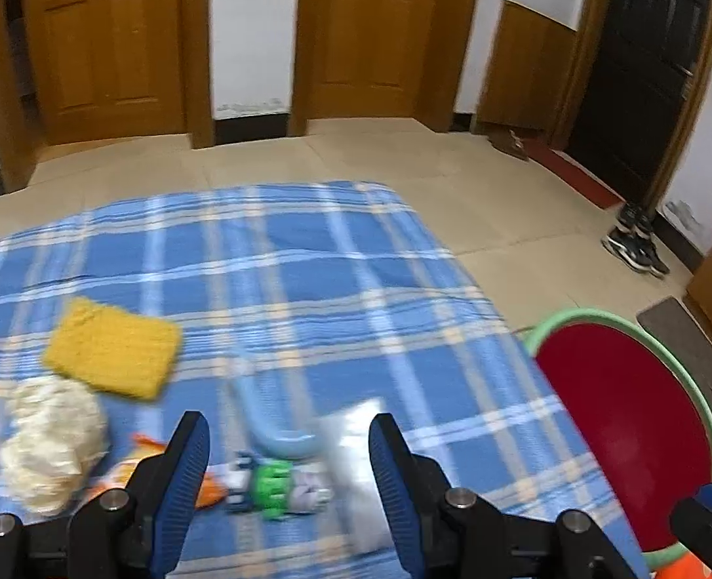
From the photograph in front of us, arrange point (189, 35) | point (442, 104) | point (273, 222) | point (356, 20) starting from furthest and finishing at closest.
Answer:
point (442, 104) → point (356, 20) → point (189, 35) → point (273, 222)

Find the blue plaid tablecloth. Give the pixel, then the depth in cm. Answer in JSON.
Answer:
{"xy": [273, 292], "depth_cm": 27.0}

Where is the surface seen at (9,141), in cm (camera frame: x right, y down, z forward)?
(-139.1, -66.2, 112.7)

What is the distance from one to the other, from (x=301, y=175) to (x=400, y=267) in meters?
1.324

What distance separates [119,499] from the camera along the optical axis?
6.4 centimetres

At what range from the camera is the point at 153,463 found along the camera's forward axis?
80mm

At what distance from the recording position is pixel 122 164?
4.801ft

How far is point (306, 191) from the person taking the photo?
35.6 cm

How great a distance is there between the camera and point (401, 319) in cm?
27.3

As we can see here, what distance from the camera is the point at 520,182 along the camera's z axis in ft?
6.203

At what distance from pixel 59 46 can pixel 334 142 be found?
1432mm

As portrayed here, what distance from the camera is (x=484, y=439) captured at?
0.215 m

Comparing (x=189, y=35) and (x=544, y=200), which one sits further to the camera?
(x=544, y=200)

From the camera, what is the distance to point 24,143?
50.21 inches

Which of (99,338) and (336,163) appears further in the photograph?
(336,163)

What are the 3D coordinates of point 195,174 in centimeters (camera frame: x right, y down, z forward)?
(-61.6, -46.4, 145.1)

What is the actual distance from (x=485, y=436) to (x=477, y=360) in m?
0.056

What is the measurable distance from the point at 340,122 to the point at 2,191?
1.703 meters

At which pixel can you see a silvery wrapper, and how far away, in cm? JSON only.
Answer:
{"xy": [355, 462], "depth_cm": 16.9}
